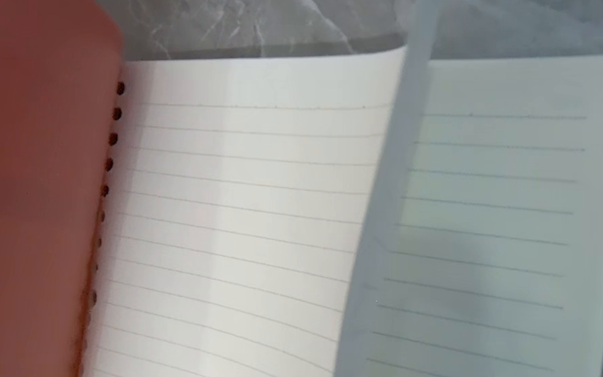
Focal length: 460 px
Operator: Now find how far the point at 302,69 is from the point at 450,79. Use centimetres. Leave out the unit.
Robot: 5.2
Operator: I need the actual distance from the point at 208,271 to the point at 230,168, not the on-screen one. Use centimetres. Leave out the unit.
Robot: 3.7
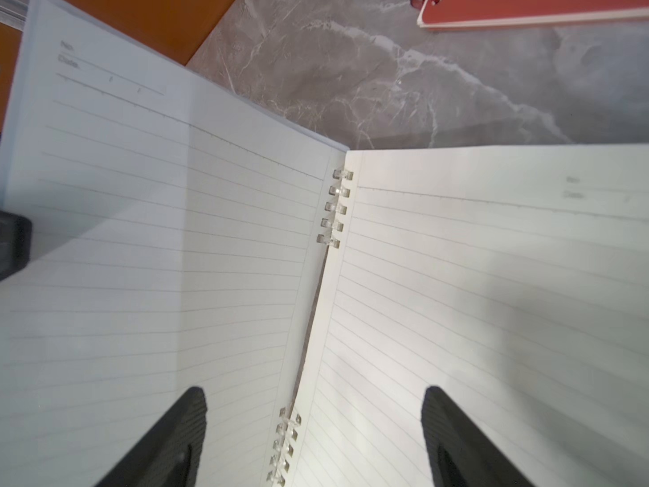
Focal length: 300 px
Operator: Now find how far the point at 590,441 is from the point at 226,138. Use centimetres. Leave out the unit.
Robot: 16.9
Operator: I need the actual distance from the point at 524,118 to the point at 570,285, not the on-screen one. Use centimetres. Leave out the unit.
Robot: 6.3
